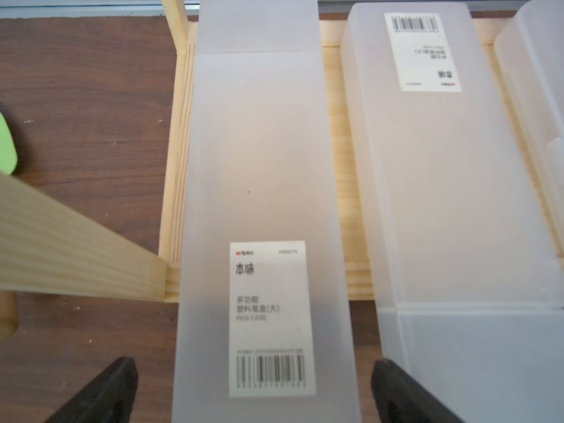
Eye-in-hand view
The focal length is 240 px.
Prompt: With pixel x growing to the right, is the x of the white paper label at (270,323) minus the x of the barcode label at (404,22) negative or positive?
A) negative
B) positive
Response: A)

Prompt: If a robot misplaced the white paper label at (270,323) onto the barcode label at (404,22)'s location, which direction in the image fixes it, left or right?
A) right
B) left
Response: B)

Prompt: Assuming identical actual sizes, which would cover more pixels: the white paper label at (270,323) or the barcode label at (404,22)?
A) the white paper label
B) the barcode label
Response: A)

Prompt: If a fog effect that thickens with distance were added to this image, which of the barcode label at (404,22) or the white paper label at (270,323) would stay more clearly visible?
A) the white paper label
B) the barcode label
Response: A)

